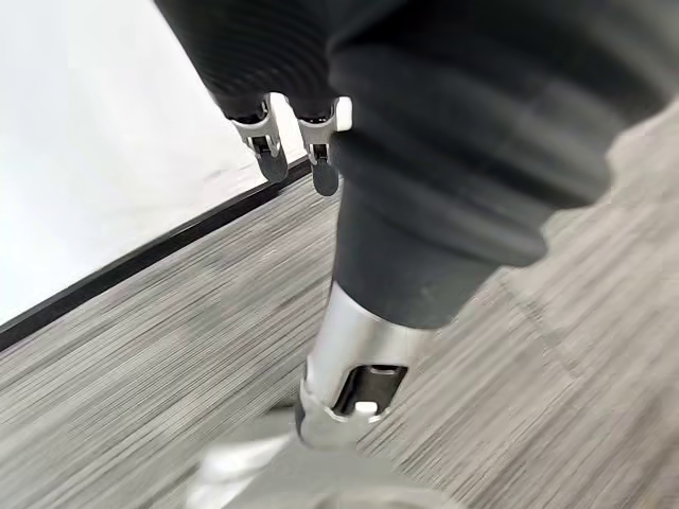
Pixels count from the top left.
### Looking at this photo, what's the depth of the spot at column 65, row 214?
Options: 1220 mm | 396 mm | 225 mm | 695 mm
396 mm

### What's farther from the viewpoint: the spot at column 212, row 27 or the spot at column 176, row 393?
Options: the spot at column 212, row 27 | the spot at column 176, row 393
the spot at column 176, row 393

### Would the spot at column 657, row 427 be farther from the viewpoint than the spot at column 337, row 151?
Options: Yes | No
Yes

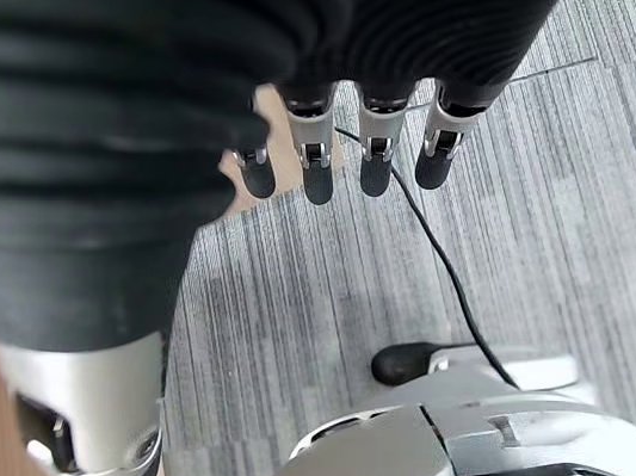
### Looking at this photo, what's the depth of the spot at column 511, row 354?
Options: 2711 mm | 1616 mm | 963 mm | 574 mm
574 mm

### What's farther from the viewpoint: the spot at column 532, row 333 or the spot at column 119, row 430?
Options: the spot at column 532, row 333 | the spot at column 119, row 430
the spot at column 532, row 333

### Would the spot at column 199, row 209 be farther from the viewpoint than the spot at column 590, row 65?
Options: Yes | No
No

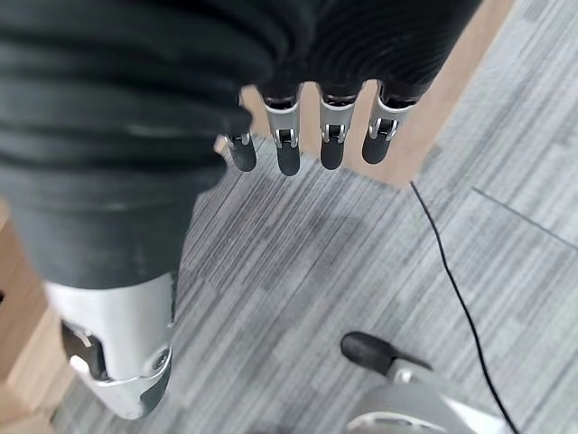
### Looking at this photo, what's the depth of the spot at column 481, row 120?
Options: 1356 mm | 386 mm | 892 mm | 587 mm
587 mm

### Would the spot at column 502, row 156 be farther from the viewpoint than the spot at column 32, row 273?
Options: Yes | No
No

